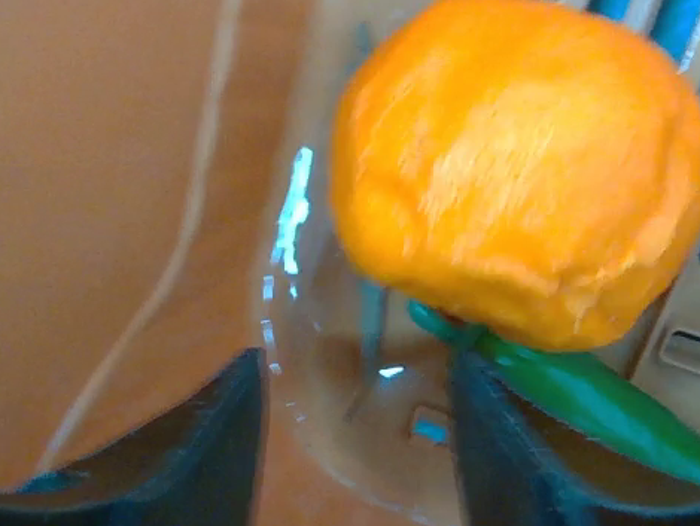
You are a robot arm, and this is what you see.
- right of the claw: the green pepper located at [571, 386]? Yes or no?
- Yes
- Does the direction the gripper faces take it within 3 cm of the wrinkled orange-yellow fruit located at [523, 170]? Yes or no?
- No
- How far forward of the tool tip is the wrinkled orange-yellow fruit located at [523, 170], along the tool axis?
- The gripper's remaining advance to be level with the wrinkled orange-yellow fruit located at [523, 170] is 0.5 in.
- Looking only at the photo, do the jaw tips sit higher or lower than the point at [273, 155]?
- In the photo, the jaw tips appear lower than the point at [273, 155].
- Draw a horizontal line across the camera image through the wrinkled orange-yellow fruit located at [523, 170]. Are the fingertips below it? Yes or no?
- Yes.
